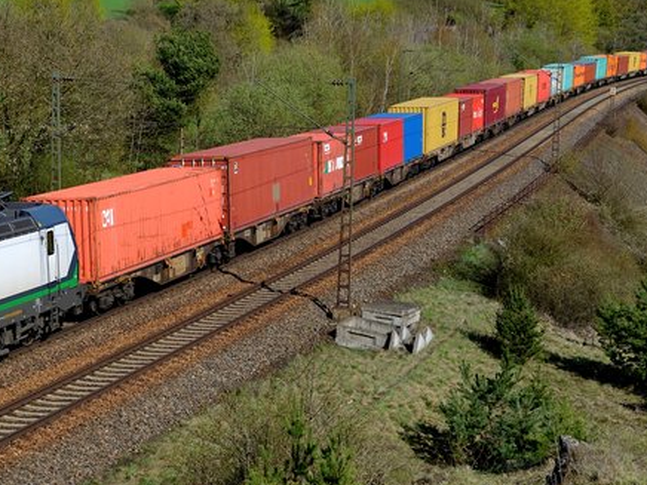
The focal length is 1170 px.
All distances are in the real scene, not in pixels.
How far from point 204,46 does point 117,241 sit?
32.4 metres

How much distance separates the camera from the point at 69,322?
29.5m

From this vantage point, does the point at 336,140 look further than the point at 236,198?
Yes

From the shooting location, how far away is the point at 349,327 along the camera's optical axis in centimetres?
2837

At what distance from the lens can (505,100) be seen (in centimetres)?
7357

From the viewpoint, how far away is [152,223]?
31.2m

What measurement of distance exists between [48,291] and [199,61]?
33424 mm

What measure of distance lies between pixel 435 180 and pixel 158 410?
3450 cm

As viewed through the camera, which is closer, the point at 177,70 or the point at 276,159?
the point at 276,159

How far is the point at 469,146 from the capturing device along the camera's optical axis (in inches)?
2624

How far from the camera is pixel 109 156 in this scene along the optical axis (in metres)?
54.4

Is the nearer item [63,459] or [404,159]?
[63,459]

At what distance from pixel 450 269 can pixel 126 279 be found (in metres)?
11.7

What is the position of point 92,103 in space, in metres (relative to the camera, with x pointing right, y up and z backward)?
(-10.38, 6.28, -51.86)

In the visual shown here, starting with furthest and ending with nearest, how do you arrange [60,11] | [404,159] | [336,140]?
[60,11] → [404,159] → [336,140]

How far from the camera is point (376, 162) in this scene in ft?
160

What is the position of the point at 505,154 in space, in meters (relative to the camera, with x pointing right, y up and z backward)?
(9.45, 4.62, -63.40)

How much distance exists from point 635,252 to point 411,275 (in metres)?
13.9

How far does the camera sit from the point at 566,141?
2645 inches

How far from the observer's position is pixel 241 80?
211 ft

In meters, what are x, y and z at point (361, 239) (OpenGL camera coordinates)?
(1.25, 0.10, -40.98)

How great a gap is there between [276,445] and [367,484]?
1.56 meters

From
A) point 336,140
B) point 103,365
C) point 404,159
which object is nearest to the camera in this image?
point 103,365
